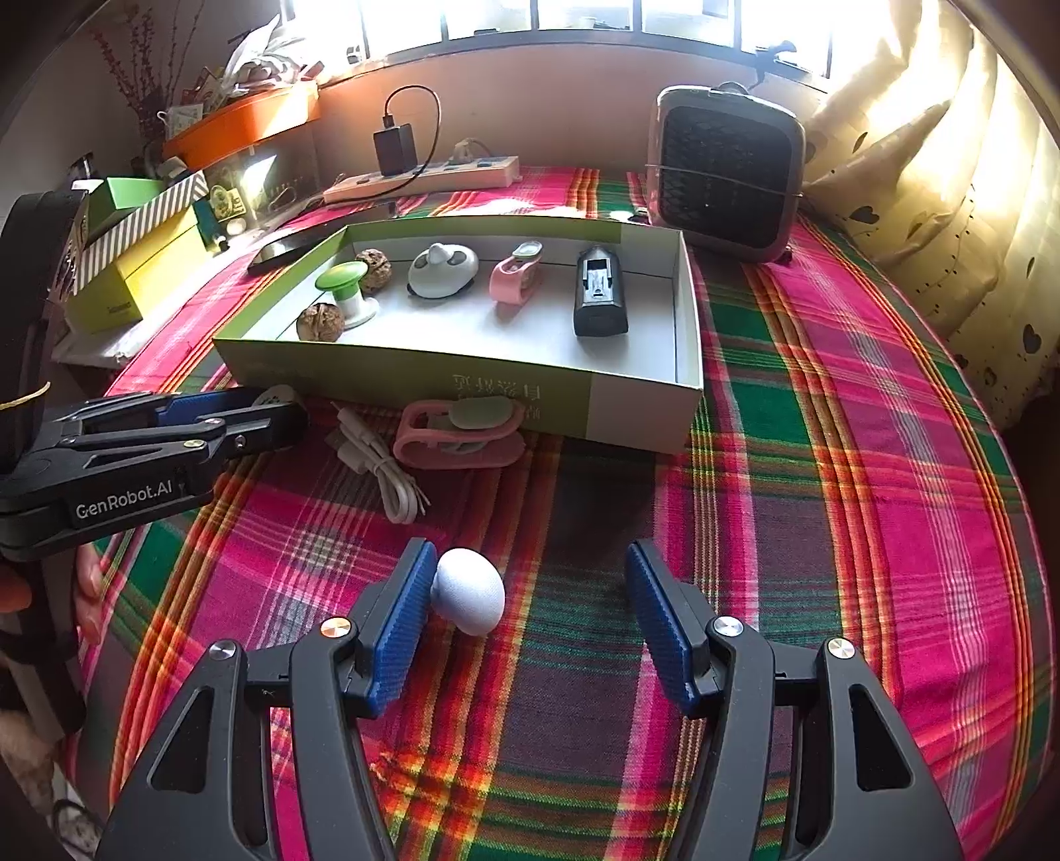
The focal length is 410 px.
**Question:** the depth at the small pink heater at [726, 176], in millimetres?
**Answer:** Approx. 216 mm

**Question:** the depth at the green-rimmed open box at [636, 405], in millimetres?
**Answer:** Approx. 136 mm

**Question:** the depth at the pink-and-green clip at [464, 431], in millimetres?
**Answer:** Approx. 141 mm

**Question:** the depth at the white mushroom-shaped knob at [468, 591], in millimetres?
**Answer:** Approx. 103 mm

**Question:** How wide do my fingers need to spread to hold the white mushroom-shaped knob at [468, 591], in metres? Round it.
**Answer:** Approx. 0.02 m

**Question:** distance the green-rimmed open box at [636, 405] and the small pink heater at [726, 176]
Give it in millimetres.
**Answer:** Approx. 219 mm

